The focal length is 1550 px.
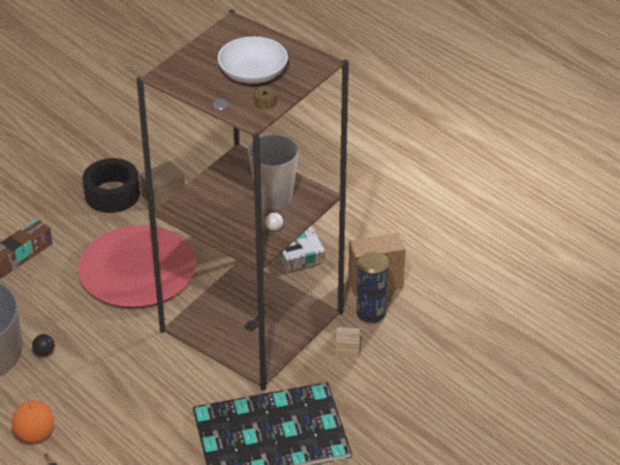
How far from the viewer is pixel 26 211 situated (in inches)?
117.61

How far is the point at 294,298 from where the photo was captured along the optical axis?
280.7cm

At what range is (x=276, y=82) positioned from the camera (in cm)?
237.0

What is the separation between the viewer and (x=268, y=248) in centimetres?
250.2

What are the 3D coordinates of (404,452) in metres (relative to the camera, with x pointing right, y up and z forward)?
(0.155, -0.362, 2.554)

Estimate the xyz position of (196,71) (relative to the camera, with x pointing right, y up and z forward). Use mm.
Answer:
(-175, 248, 2391)

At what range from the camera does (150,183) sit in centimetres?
251.5

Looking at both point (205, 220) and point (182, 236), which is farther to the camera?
point (182, 236)

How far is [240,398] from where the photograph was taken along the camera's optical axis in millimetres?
2623

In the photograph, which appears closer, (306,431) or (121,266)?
(306,431)

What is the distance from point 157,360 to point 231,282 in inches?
8.83

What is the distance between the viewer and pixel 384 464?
2.536 metres

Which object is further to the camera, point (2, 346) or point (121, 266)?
point (121, 266)

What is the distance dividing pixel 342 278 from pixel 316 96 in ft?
2.115

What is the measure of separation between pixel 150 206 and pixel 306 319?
15.39 inches

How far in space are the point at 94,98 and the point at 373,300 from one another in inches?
34.04

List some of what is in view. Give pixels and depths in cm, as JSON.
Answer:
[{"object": "bowl", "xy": [252, 59], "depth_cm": 240.7}, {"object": "ball", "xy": [43, 345], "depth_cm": 268.3}]

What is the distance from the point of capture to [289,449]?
2543 mm
